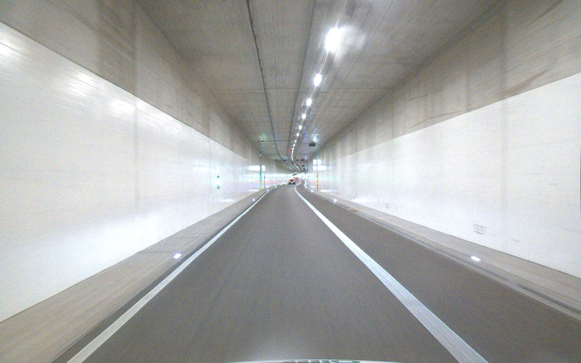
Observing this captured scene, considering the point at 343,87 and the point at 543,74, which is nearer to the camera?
the point at 543,74

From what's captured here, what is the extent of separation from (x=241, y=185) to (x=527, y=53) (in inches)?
1071

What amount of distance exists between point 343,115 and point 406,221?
41.0 feet

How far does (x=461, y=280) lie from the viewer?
7.46 m

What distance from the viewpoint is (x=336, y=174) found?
4166cm

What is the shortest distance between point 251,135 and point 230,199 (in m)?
14.6

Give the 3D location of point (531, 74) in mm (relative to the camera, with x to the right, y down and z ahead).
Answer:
(4357, -1835, 9004)

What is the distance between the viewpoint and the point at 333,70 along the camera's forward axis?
16.1 metres

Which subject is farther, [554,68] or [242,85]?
[242,85]

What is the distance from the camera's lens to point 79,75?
23.3ft

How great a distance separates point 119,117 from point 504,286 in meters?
6.91

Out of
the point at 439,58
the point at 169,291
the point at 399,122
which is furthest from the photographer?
the point at 399,122

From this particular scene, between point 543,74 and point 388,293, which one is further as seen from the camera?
point 543,74

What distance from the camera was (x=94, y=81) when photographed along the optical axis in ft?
25.0

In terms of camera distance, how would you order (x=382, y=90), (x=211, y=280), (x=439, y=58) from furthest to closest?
1. (x=382, y=90)
2. (x=439, y=58)
3. (x=211, y=280)

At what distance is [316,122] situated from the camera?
32353mm

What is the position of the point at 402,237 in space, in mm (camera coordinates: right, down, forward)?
(2789, 1481, 12782)

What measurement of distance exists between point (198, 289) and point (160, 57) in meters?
6.97

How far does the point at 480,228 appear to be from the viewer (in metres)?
11.4

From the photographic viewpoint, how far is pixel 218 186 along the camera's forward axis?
22.1m

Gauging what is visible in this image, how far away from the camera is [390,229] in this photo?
14.9m

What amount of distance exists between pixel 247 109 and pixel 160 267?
59.6 feet

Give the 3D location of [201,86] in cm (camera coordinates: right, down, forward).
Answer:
(-340, -317, 1773)
